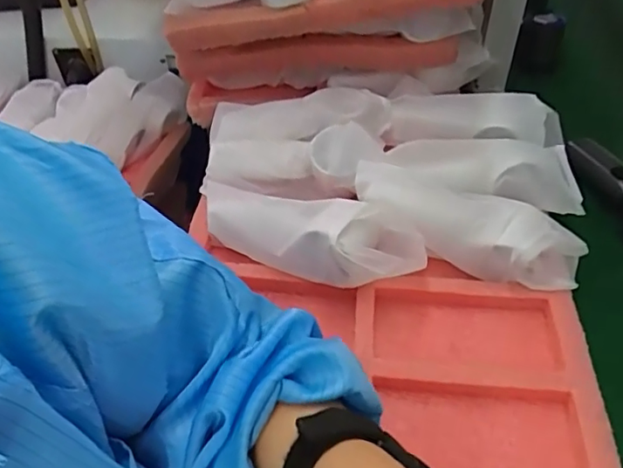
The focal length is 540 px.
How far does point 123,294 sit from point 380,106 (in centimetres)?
39.9

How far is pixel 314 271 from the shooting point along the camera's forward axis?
1.444 ft

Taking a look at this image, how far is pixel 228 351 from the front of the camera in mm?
293

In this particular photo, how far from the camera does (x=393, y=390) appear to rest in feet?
1.321

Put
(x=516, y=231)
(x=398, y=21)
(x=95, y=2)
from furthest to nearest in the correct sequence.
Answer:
(x=95, y=2)
(x=398, y=21)
(x=516, y=231)

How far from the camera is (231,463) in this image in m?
0.274

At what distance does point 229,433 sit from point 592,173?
468 millimetres

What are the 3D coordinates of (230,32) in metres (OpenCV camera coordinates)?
(-0.085, -0.211, 0.564)

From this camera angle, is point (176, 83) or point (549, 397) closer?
point (549, 397)

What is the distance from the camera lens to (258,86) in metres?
0.679

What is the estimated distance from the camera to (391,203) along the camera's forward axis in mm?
458

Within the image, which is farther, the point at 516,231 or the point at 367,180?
the point at 367,180

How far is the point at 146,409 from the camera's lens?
0.943ft

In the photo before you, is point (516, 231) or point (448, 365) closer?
point (448, 365)

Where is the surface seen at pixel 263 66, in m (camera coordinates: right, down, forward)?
(-0.057, -0.200, 0.642)

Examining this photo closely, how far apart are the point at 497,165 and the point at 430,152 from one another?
2.43 inches

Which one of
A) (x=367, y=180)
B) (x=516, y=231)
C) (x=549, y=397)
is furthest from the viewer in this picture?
(x=367, y=180)

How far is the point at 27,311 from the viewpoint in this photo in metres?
0.195

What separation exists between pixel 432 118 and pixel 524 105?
3.72 inches

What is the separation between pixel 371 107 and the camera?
1.860 feet

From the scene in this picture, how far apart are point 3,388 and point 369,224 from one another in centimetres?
30.7

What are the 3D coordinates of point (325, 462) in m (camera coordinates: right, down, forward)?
(0.007, 0.106, 0.248)

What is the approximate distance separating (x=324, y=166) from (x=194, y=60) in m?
0.221
